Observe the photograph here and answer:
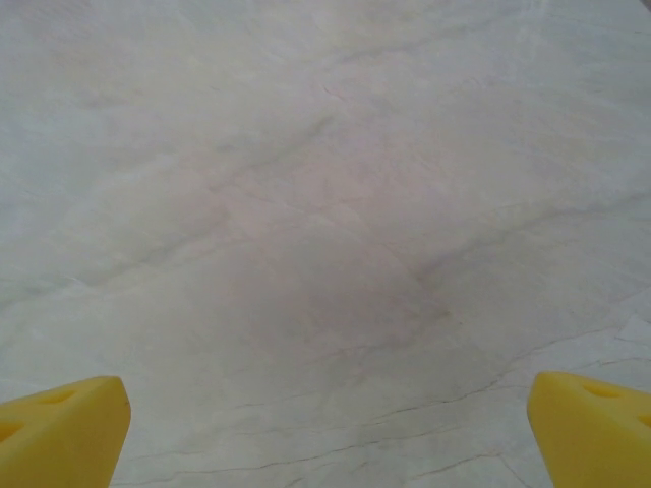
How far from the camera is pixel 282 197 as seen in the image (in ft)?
0.792

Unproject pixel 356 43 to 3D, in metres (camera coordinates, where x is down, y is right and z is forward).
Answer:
(-0.152, 0.027, 0.299)

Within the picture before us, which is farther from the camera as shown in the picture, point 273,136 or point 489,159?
point 273,136

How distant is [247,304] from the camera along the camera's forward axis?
21.2 cm

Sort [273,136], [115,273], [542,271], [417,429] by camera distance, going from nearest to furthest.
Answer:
[417,429] < [542,271] < [115,273] < [273,136]

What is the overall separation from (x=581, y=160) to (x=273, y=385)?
0.213 metres

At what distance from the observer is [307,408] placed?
18.5 cm

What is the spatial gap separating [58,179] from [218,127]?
0.114 meters

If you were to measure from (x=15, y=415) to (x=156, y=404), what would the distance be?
0.131 metres

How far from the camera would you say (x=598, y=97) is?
0.250 metres

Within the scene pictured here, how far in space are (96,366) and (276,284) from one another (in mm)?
102

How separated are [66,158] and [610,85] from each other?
36.7cm

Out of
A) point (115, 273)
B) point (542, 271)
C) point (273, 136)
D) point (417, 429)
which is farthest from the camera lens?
point (273, 136)

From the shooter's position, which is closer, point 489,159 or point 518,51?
point 489,159

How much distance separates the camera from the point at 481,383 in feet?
0.594

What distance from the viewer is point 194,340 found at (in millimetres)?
206

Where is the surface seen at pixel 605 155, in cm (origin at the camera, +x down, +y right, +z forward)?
(-5.2, 16.5, 22.9)

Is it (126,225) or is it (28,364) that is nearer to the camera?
(28,364)

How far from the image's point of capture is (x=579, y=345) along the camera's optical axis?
0.184 m

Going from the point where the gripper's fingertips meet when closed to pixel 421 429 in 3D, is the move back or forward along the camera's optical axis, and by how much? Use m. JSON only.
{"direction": "forward", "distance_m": 0.083}

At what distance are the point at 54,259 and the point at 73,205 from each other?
0.039 meters

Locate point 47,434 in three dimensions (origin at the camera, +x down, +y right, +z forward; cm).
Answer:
(3.3, -4.8, 6.9)

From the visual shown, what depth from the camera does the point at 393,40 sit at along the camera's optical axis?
0.296m

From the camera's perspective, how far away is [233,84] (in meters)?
0.293

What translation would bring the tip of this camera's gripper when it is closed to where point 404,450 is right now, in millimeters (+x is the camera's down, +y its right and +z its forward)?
(54, 35, 80)

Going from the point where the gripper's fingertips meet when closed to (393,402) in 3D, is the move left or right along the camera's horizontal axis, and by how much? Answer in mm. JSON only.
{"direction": "right", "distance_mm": 32}

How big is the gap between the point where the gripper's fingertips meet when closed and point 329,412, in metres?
0.099
